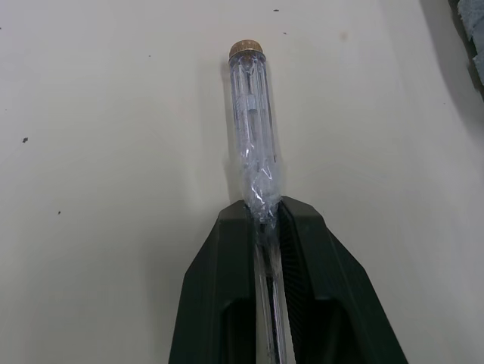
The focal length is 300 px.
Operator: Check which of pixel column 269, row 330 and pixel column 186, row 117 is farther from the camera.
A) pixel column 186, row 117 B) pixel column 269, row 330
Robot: A) pixel column 186, row 117
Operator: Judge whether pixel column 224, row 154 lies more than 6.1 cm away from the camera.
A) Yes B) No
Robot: A) Yes
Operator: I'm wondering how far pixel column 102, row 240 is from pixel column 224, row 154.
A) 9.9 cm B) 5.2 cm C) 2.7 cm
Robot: B) 5.2 cm
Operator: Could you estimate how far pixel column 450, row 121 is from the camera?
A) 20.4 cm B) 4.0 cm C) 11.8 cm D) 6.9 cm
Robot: C) 11.8 cm
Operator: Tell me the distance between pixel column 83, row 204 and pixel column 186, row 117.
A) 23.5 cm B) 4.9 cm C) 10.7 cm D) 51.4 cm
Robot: B) 4.9 cm
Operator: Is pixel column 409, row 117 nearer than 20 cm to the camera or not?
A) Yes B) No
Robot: A) Yes
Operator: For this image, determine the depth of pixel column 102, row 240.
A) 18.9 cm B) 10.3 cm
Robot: B) 10.3 cm
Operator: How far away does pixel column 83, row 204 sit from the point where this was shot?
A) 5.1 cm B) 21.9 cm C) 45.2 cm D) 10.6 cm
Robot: D) 10.6 cm
